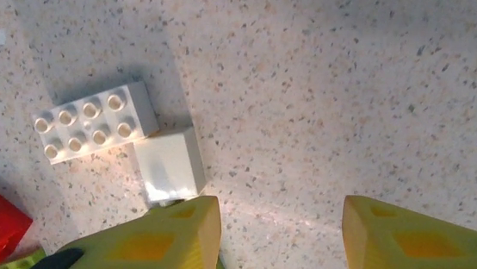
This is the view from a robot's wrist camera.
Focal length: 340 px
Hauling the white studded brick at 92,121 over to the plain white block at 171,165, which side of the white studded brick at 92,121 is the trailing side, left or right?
Left.
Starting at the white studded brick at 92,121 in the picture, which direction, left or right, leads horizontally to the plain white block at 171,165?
Right.
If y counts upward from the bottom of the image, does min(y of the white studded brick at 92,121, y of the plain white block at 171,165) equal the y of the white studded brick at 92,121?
No.
